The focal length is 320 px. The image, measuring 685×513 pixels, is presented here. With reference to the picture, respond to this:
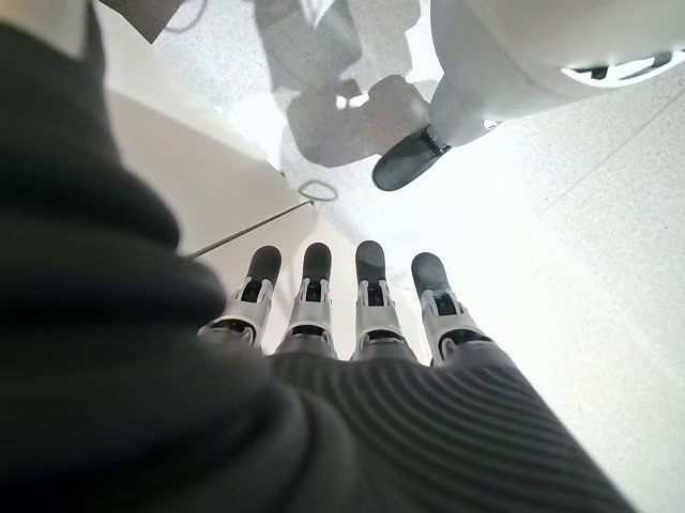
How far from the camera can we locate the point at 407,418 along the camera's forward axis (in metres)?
0.057

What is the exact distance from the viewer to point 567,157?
0.492m

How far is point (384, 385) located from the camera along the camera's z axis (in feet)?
0.211

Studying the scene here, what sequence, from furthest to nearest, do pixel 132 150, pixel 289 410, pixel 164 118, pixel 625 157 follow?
1. pixel 625 157
2. pixel 164 118
3. pixel 132 150
4. pixel 289 410

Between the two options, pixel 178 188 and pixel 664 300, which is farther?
pixel 664 300

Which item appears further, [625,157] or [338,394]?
[625,157]

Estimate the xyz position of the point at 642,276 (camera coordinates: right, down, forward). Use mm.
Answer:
(539, 28, 515)

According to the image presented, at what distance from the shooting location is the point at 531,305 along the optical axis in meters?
0.555

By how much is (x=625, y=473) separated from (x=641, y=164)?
585mm

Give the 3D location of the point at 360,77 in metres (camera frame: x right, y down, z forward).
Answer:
(0.073, -0.295, 0.514)

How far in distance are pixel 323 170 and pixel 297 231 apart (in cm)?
23.2

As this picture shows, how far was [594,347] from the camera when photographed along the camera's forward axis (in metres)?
0.555

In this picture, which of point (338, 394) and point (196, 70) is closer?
point (338, 394)

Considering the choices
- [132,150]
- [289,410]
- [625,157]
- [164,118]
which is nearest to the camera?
[289,410]

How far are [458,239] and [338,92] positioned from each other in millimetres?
320

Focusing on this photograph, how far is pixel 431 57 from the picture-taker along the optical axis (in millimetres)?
494

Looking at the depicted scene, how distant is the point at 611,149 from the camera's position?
18.86 inches

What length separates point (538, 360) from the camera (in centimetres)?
57.5

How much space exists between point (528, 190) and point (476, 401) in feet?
1.862

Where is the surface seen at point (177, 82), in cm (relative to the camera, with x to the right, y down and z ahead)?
(-19.3, -24.8, 44.6)

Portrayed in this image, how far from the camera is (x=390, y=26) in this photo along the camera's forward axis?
0.492 meters

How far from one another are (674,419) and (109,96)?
98.0cm

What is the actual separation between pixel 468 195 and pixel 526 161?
9.6 cm
